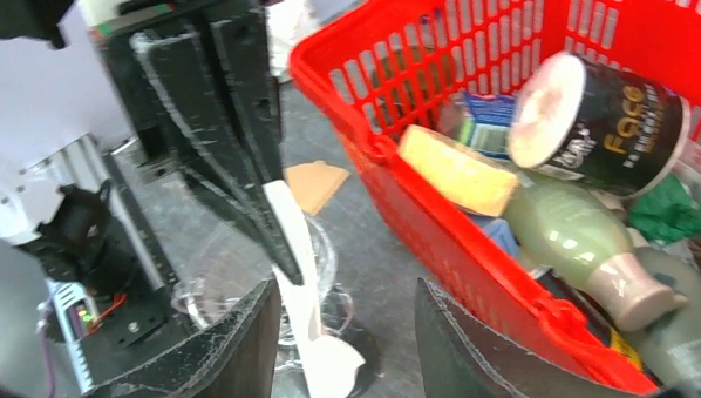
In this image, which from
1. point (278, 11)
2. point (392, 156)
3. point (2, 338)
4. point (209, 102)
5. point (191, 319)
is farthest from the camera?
point (278, 11)

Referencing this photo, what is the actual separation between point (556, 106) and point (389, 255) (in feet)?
0.789

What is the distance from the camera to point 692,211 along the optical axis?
433 millimetres

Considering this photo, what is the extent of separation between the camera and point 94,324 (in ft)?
1.927

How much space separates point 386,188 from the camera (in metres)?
0.423

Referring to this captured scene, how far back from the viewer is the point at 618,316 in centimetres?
37.6

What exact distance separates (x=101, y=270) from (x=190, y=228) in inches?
4.86

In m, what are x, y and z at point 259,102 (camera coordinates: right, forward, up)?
(-0.039, 0.221, 0.041)

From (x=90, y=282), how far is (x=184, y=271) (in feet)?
0.341

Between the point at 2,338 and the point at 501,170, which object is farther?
the point at 2,338

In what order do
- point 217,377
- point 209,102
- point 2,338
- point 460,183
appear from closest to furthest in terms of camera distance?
1. point 217,377
2. point 209,102
3. point 460,183
4. point 2,338

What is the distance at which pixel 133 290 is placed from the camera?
603 mm

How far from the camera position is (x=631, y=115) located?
0.395 m

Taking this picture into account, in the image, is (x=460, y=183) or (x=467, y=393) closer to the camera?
(x=467, y=393)

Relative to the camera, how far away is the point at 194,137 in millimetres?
211

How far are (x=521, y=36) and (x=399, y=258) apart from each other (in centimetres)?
26.8

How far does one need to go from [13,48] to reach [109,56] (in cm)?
64.9

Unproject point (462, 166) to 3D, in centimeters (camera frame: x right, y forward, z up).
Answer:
(8.9, 40.3, 2.5)

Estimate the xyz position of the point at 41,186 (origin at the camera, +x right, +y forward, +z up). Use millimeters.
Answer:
(-306, 501, 12)

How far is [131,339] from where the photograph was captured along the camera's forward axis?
1.843ft

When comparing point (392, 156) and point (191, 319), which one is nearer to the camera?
point (392, 156)

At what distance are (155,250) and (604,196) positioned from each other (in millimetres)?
524

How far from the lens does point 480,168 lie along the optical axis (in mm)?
403
